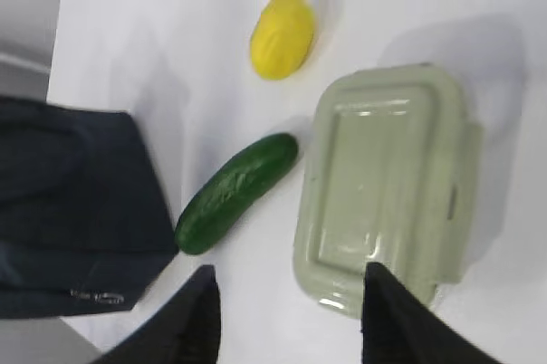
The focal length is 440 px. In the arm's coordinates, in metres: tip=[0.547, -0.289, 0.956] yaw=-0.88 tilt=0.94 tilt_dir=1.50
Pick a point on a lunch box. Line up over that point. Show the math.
Lunch box: at (386, 191)
Spot straight below the gripper: (509, 284)
Error right in the picture ≈ -0.038 m
Error up in the picture ≈ 0.050 m
Picture right, in the arm's axes = (cos(yaw), sin(yaw)) = (cos(-0.88), sin(-0.88)) = (0.637, -0.771)
Picture up, in the arm's axes = (-sin(yaw), cos(yaw)) = (0.771, 0.637)
Move = error right * picture right + error up * picture up = -0.038 * (0.637, -0.771) + 0.050 * (0.771, 0.637) = (0.014, 0.061) m
Target = tip + move = (0.547, -0.289) + (0.014, 0.061) = (0.561, -0.228) m
Distance to move = sqrt(0.014^2 + 0.061^2) = 0.063 m
Lined up before the move (within 0.02 m)? 0.063 >= 0.02, so no
